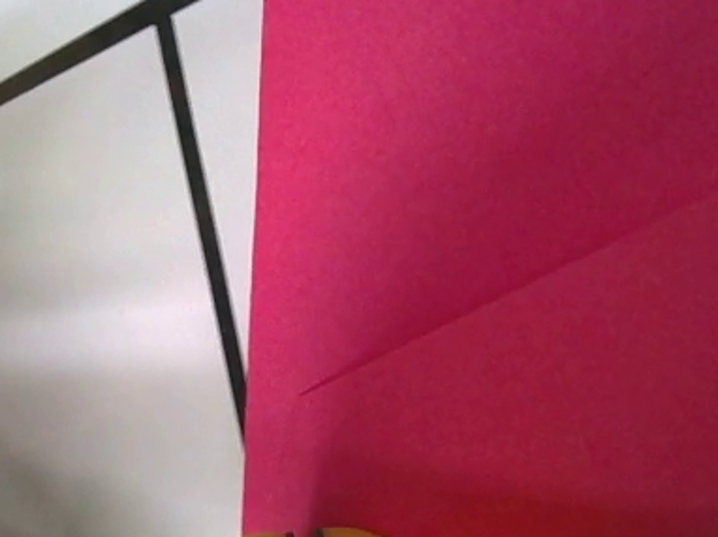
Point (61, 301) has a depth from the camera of 13.2 cm.
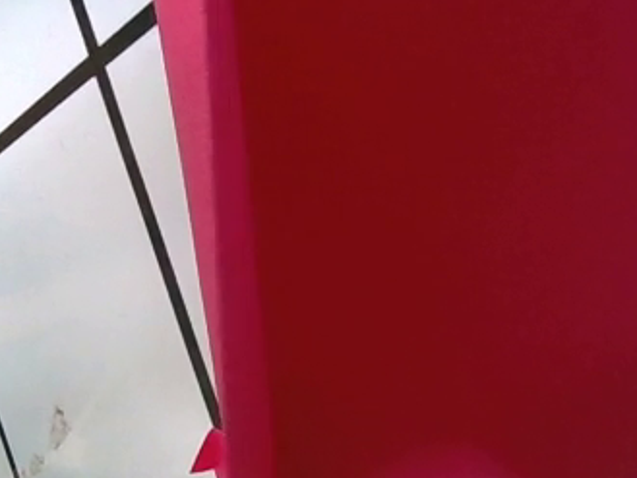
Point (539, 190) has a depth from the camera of 9.4 cm.
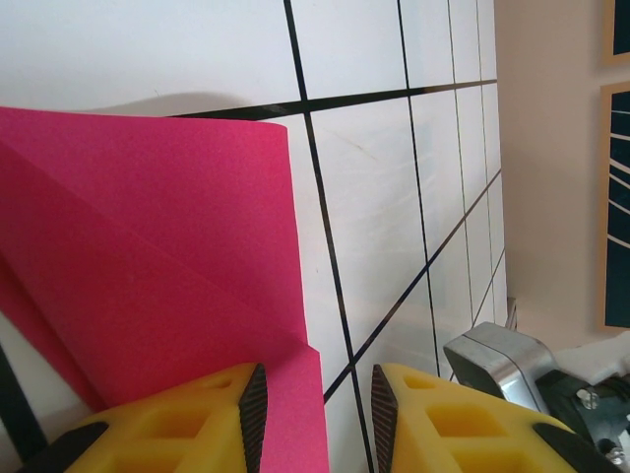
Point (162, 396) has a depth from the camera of 7.4 cm.
